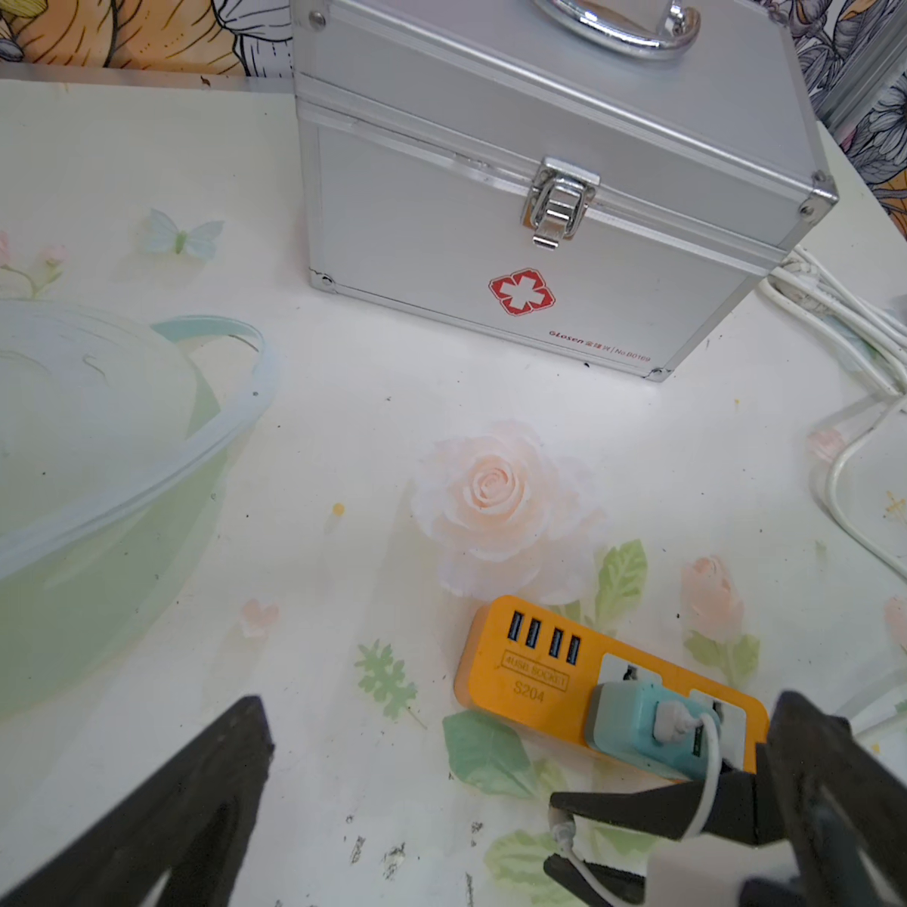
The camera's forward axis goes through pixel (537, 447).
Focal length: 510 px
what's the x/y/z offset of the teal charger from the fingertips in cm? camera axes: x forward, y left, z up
(11.3, -5.0, -5.9)
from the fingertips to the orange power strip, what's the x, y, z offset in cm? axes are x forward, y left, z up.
(14.8, 0.0, -5.2)
